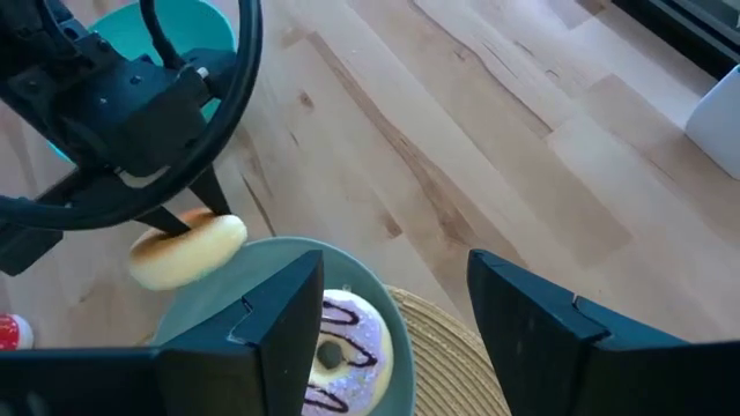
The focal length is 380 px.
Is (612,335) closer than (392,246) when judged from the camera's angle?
Yes

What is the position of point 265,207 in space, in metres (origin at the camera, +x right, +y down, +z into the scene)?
(-0.085, -0.001, 0.311)

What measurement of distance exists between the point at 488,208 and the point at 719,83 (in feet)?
0.523

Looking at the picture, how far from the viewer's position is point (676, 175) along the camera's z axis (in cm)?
27.1

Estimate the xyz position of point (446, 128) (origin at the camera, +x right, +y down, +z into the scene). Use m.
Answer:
(0.065, -0.066, 0.312)

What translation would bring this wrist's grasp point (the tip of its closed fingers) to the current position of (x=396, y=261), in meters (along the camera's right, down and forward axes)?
(0.010, 0.021, 0.170)

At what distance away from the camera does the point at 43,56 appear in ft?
0.594

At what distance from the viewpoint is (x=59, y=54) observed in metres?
0.184

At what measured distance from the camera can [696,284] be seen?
0.804 feet

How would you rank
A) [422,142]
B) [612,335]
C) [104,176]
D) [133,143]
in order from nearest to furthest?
[612,335] < [133,143] < [104,176] < [422,142]

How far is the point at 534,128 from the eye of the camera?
11.82 inches

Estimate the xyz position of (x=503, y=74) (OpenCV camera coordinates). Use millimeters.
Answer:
(116, -115, 322)

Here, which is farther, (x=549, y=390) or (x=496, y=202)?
(x=496, y=202)

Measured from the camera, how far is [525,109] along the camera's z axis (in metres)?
0.308

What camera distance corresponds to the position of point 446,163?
0.987ft

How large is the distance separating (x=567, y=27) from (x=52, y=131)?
0.384 metres

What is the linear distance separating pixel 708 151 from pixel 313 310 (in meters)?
0.322

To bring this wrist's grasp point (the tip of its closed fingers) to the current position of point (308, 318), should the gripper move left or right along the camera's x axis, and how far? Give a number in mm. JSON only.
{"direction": "left", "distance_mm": 24}

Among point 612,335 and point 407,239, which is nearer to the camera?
point 612,335

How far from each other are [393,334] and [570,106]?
0.747 feet

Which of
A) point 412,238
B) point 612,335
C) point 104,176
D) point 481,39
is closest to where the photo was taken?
point 612,335

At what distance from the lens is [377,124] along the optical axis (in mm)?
323

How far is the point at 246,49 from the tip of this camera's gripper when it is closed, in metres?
0.123

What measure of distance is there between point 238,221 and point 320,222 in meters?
0.062

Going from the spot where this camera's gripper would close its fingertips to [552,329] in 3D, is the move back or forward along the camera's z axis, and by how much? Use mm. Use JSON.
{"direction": "back", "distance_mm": 41}

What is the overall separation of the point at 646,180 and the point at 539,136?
0.267 feet

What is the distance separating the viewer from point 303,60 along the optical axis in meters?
0.361
